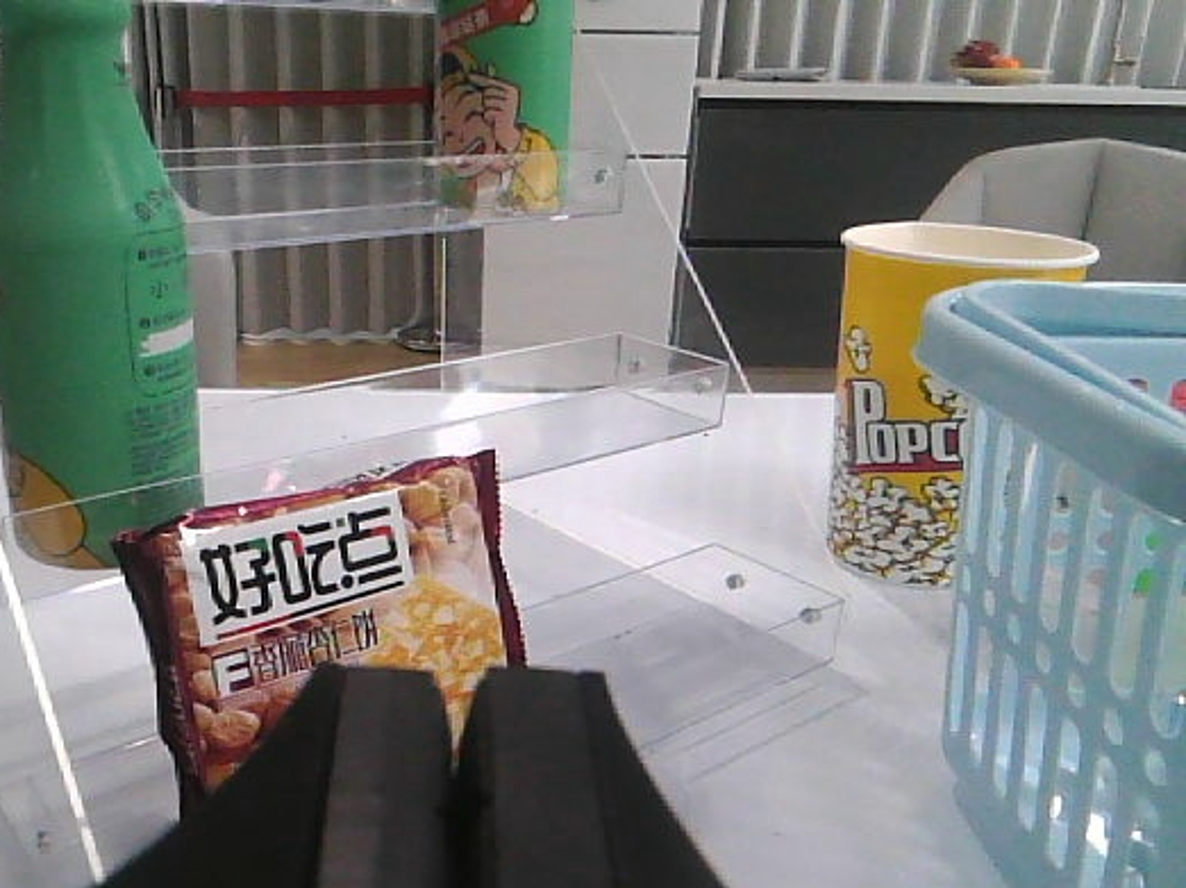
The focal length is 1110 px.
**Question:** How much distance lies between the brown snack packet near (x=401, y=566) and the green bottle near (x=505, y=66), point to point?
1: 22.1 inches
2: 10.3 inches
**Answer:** 2

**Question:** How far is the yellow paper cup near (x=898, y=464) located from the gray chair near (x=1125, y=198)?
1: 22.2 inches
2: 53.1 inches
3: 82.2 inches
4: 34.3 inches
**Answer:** 2

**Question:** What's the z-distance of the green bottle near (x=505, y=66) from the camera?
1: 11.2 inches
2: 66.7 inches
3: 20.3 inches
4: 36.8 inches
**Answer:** 3

